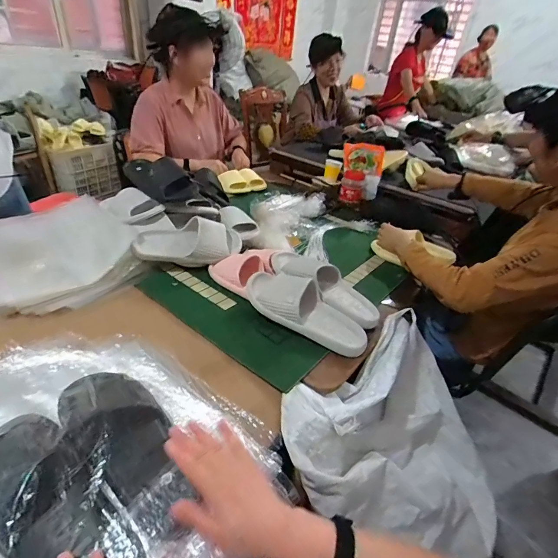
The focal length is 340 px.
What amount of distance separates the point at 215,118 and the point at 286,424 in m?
1.610

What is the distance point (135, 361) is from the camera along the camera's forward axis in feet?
1.993

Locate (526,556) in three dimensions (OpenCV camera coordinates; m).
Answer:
(0.792, 0.891, 1.090)

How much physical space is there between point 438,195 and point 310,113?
1.163m

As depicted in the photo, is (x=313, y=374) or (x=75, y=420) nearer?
(x=75, y=420)

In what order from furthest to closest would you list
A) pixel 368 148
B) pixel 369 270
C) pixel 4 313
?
pixel 368 148 > pixel 369 270 > pixel 4 313

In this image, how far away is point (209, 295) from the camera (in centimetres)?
84.3

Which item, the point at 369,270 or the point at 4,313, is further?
the point at 369,270

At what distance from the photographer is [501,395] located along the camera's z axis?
1.755m

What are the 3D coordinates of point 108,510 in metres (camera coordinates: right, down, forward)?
(-0.202, 0.275, 0.403)

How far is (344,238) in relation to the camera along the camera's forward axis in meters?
1.285

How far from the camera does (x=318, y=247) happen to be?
109.7cm

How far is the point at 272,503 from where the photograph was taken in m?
0.394

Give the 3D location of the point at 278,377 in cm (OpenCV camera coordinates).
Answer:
(-0.1, 21.5, 74.6)

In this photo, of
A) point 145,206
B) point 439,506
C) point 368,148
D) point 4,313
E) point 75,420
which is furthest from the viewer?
point 368,148

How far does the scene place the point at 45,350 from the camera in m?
0.603

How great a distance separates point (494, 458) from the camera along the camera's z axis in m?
1.497

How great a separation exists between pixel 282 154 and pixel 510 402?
5.690ft

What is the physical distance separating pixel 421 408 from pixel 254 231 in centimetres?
65.4

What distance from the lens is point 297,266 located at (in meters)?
0.839

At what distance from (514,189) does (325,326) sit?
1085mm

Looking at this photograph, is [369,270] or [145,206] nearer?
[145,206]

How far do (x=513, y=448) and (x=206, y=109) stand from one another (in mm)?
2136
